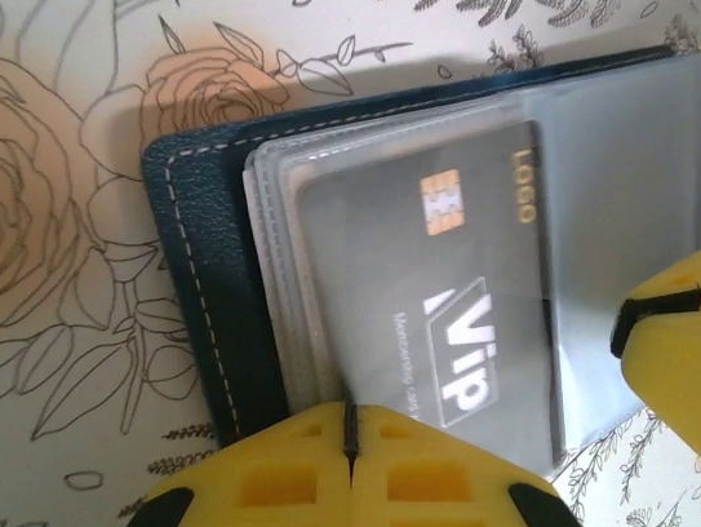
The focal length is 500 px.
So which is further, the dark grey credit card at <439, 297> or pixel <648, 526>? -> Pixel <648, 526>
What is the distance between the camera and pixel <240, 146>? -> 7.8 cm
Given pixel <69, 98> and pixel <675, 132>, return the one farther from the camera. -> Pixel <675, 132>
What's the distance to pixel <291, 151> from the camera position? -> 7.8 cm
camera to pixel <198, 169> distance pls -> 7.6 cm
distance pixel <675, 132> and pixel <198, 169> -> 14.2 cm
